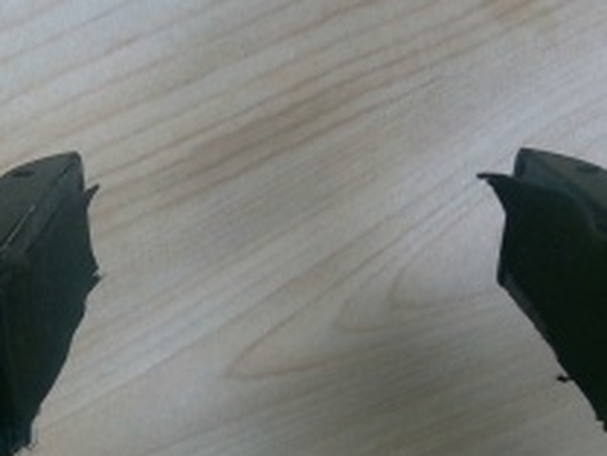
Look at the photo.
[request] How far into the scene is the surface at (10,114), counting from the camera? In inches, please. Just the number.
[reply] 6.2
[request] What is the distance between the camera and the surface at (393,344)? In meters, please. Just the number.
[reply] 0.173
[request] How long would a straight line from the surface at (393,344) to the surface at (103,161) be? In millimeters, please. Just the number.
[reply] 91
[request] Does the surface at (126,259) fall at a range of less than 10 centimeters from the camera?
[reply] No
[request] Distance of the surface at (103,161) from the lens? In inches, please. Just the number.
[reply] 6.3
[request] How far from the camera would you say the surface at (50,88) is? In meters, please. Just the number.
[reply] 0.156
